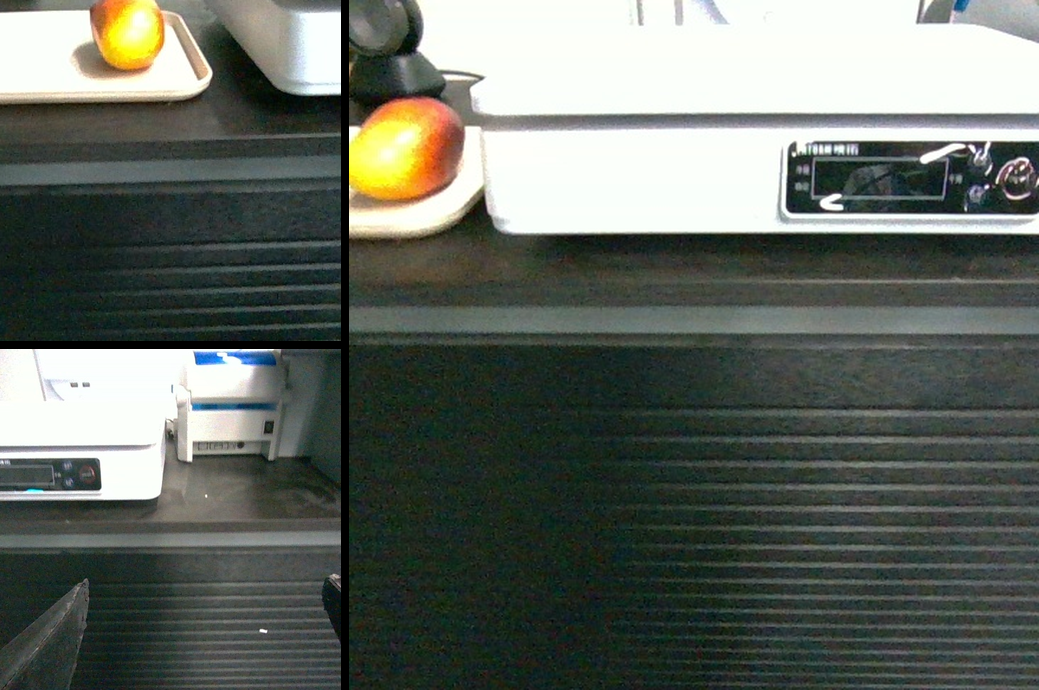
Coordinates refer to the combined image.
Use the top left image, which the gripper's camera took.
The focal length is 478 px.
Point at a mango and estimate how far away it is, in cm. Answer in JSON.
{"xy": [126, 26], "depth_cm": 37.6}
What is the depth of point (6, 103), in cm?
36.1
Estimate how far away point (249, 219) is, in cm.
33.0
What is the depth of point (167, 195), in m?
0.321
